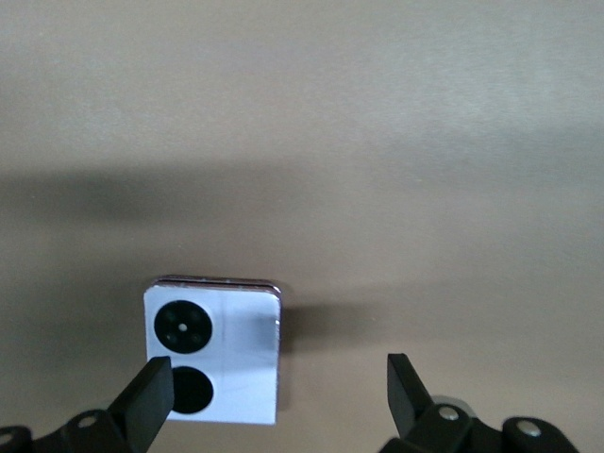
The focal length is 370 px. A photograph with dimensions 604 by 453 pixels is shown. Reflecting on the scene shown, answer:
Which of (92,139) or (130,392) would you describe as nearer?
(130,392)

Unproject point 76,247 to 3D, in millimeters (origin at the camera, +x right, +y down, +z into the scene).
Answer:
(-128, 11, 204)

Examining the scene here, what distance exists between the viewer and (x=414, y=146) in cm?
19.0

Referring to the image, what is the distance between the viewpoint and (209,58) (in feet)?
0.596

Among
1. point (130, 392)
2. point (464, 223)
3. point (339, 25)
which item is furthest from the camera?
point (464, 223)

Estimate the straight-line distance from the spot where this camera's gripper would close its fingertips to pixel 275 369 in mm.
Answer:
45

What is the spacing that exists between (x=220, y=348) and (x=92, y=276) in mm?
84

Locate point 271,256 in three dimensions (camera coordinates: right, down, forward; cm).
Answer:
(-1.8, 1.6, 20.4)

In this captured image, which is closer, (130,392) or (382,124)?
(130,392)

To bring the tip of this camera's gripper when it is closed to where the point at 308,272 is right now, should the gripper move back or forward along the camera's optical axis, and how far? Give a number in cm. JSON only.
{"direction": "forward", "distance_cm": 4.2}

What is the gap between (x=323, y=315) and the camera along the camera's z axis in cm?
21.2

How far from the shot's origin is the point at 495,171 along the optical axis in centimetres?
19.2

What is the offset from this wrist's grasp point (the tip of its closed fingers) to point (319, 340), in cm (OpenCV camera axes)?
(2.0, 0.7, 5.2)

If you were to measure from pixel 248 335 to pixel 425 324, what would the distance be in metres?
0.102

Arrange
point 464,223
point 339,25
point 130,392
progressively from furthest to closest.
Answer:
point 464,223 > point 339,25 > point 130,392

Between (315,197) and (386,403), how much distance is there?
13.6 centimetres

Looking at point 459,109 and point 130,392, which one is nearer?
point 130,392

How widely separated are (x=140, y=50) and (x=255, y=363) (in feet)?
0.577

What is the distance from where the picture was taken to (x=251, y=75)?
18.3 cm

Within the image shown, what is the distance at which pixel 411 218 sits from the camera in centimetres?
19.8

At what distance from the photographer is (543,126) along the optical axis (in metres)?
0.187

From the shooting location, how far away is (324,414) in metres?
0.228

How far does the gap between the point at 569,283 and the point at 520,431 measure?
0.148 metres

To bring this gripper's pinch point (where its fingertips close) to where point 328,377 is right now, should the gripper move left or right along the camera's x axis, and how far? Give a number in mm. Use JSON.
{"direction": "right", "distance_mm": 26}

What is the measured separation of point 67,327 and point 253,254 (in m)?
0.121

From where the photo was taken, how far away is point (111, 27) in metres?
0.179

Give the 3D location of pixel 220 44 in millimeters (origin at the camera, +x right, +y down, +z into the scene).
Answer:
(-42, -91, 180)
